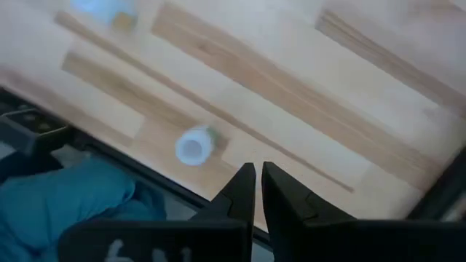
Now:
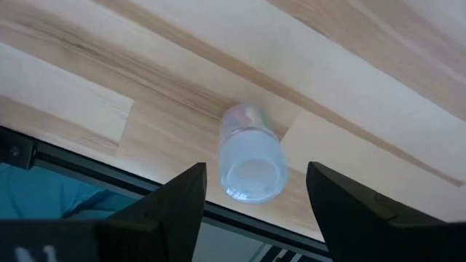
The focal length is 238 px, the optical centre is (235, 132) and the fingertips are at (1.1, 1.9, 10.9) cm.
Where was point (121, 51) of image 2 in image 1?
[144, 91]
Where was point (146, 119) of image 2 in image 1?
[150, 128]
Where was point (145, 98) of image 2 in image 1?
[152, 116]
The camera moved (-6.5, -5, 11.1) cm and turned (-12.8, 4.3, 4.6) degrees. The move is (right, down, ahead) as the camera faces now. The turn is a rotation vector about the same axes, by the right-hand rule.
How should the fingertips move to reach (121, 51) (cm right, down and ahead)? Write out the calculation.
In image 1: (144, 91)
Lens distortion: small, but the parallax is too slight for a reliable depth
Depth: about 14.1 cm
Right of the camera = (x - centre x) * depth / focal length = (121 - 235) * 14.1 / 238 = -6.8 cm
Down from the camera = (y - centre y) * depth / focal length = (51 - 132) * 14.1 / 238 = -4.8 cm
From the fingertips = (right, down, depth) - fingertips = (-6.8, -4.8, 14.1) - (1.1, 1.9, 10.9) = (-7.9, -6.7, 3.2) cm
Between the fingers? no
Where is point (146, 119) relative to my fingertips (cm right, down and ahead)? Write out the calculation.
In image 1: (150, 128)
Lens distortion: small
Without the rotation = (150, 128) rotated by (12.8, -4.3, -4.6) degrees = (124, 81)
Parallax in y = 81 - 119 = -38 px
Pixels from centre = 81 - 132 = -51 px
Depth = (focal length * move down - pixels from centre * move ahead) / parallax = (238 * (-5) - (-51) * 11.1) / (-38) = (-1190 - (-566.1)) / (-38) = -623.9 / (-38) = 16.4 cm
Right of the camera = (x - centre x) * depth / focal length = (146 - 235) * 16.4 / 238 = -6.1 cm
Down from the camera = (y - centre y) * depth / focal length = (119 - 132) * 16.4 / 238 = -0.9 cm
From the fingertips = (right, down, depth) - fingertips = (-6.1, -0.9, 16.4) - (1.1, 1.9, 10.9) = (-7.2, -2.8, 5.5) cm
Between the fingers? no
